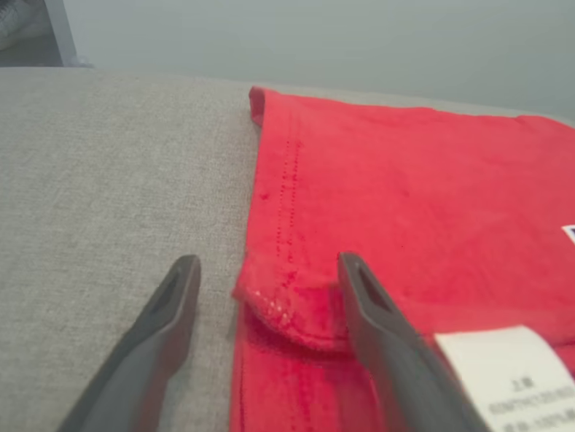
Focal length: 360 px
Operator: How much is the distance from the cloth at (431, 222) to point (470, 381)?
Robot: Close to 8.0 cm.
Operator: Hey, which is nearer the camera, the cloth at (431, 222) or point (231, 395)?
Robot: Going with point (231, 395).
Operator: What's the camera's distance to point (350, 320)?
Robot: Somewhere near 9.1 cm.
Operator: point (130, 294) further from lens than point (9, 176)
Robot: no
Operator: How far away from the viewer does point (415, 295) sit?
Robot: Approximately 12.7 cm.
Operator: is point (165, 360) closer than 17 cm to the camera
Robot: yes
Operator: What's the depth to point (470, 381)?
Robot: I'd say 8.5 cm.
Operator: Could you work out the distance between point (165, 360) and point (350, 320)?
Robot: The distance is about 4.5 cm.
